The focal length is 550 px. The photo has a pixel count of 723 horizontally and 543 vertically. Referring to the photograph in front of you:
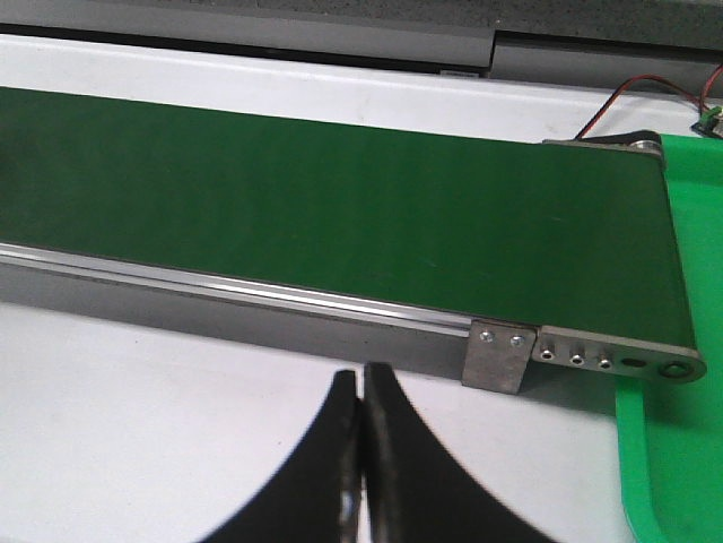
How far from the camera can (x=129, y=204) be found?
350 mm

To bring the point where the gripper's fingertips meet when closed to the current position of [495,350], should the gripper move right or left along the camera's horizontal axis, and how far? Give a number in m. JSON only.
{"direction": "right", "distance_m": 0.069}

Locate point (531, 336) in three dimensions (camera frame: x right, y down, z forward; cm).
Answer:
(8.5, 3.9, 28.4)

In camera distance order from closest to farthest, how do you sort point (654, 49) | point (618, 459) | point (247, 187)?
point (618, 459)
point (247, 187)
point (654, 49)

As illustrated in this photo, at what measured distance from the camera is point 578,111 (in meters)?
0.47

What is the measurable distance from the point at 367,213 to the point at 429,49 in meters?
0.24

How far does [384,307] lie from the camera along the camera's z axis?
11.84 inches

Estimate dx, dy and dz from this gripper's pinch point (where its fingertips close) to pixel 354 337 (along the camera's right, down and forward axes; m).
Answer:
(-0.008, 0.016, 0.224)

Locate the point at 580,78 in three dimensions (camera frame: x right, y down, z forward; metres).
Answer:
(0.187, -0.158, 0.487)

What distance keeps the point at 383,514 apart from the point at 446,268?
24.0cm

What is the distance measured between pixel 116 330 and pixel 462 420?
0.24 metres

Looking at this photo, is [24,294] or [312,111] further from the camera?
[312,111]

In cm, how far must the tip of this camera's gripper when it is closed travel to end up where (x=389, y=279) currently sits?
19.0

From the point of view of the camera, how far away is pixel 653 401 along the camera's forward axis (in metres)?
0.32

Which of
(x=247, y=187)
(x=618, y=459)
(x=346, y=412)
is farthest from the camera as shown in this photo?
(x=247, y=187)

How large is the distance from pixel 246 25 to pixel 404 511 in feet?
1.76

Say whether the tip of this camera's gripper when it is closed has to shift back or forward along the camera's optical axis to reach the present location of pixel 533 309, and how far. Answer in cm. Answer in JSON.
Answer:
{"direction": "forward", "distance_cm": 17.1}

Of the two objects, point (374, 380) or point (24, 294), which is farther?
point (24, 294)

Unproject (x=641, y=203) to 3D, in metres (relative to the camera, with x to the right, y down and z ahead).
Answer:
(0.162, -0.033, 0.327)

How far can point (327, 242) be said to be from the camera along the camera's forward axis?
0.32 m

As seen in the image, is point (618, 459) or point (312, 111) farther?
point (312, 111)

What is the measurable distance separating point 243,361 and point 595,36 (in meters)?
0.37

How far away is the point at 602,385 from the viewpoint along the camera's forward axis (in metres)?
0.33

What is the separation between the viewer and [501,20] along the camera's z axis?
1.495 ft

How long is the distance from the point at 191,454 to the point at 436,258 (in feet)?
0.60

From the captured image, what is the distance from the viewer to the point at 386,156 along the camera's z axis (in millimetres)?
362

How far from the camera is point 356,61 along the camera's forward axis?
1.737ft
